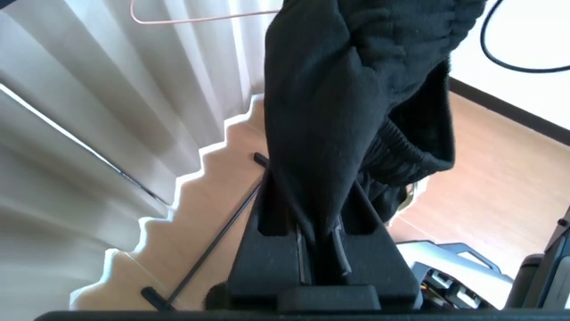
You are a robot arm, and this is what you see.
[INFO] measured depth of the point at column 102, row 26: 75 centimetres
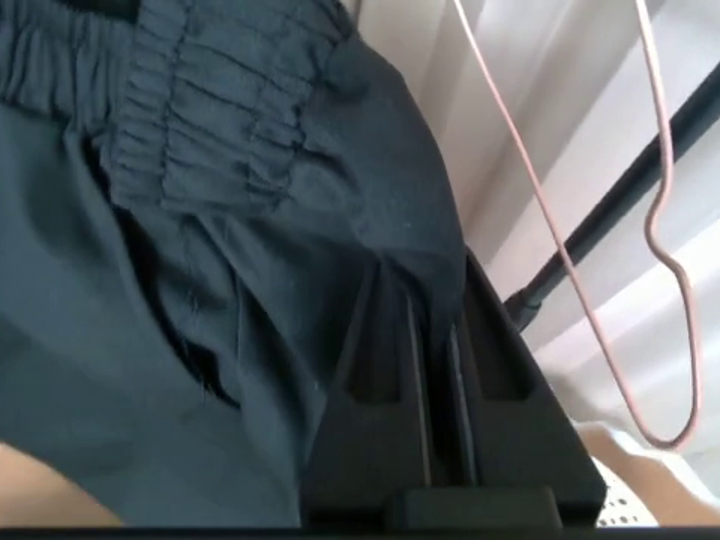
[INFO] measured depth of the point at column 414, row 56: 84 centimetres
